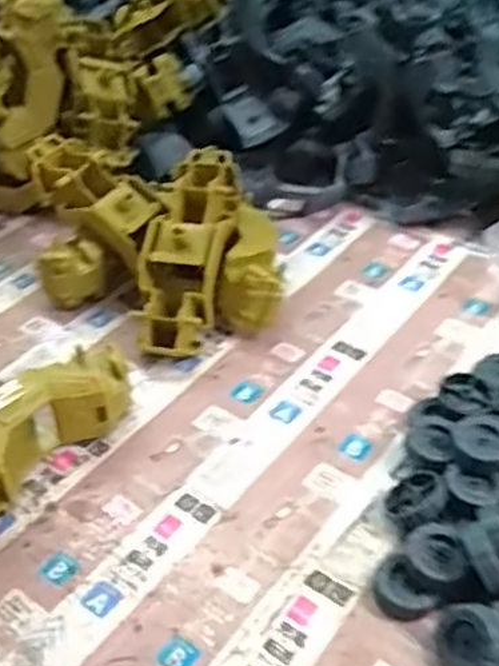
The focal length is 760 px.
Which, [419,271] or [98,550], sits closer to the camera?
[98,550]

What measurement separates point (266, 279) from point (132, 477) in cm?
18.3

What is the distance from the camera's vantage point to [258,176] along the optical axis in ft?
2.616

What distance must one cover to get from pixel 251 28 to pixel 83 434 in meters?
0.478

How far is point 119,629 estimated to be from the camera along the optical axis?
16.68 inches

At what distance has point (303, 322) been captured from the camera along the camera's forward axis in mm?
632

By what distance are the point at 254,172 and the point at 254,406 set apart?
0.319 metres

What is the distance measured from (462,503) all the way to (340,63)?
450mm

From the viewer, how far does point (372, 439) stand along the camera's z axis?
53.2cm

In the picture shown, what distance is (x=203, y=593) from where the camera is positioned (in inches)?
17.38

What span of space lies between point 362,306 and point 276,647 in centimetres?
31.9

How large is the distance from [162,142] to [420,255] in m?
0.285

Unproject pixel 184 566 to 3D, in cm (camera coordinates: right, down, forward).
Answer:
(-4.0, 14.3, 45.5)

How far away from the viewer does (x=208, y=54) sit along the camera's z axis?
79.7 cm

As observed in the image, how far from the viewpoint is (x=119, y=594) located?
44.1cm

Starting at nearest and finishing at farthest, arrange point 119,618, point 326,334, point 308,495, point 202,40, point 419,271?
point 119,618, point 308,495, point 326,334, point 419,271, point 202,40

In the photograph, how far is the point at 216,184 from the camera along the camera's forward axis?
24.73 inches

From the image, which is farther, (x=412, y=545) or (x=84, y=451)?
(x=84, y=451)

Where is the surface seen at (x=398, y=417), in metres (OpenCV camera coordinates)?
(0.107, 0.061, 0.548)

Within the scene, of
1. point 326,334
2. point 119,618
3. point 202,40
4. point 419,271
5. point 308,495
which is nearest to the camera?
point 119,618

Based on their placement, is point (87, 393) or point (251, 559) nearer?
point (251, 559)

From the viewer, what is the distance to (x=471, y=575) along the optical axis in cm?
42.2

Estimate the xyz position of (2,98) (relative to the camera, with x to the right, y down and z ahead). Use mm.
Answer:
(-233, -220, 734)
